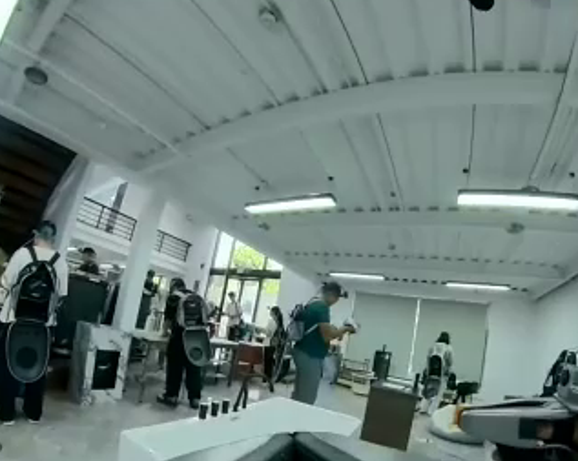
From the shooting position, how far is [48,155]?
2.75 m

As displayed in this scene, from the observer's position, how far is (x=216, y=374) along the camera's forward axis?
13.150ft

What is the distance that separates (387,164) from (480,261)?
10.529ft

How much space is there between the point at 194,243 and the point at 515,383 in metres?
7.54

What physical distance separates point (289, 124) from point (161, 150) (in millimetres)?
1701

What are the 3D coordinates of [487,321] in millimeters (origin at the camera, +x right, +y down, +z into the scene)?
(4287, 1730, 4915)

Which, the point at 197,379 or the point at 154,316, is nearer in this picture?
the point at 197,379

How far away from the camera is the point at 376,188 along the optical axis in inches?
129.09

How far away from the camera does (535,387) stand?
12.902 feet

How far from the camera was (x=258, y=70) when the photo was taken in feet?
6.76

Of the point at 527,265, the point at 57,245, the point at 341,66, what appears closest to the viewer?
the point at 341,66

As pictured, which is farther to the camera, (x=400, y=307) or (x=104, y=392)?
(x=400, y=307)

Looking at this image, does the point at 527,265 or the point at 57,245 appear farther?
the point at 527,265

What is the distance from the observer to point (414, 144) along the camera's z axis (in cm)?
244.9

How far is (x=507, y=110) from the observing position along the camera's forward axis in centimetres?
176.0

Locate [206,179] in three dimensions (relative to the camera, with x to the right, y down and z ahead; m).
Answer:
(-1.088, -0.708, 3.701)

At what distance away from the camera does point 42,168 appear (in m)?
2.76

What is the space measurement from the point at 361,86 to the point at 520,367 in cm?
612.1

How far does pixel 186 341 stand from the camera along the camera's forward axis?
8.802 ft

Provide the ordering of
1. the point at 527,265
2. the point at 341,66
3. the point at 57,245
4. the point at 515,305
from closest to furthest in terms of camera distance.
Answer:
the point at 341,66
the point at 57,245
the point at 527,265
the point at 515,305

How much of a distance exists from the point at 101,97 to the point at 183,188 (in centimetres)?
182.6

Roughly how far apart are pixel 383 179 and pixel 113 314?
11.999 ft

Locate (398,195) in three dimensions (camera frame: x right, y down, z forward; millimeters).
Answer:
(1313, -452, 3292)
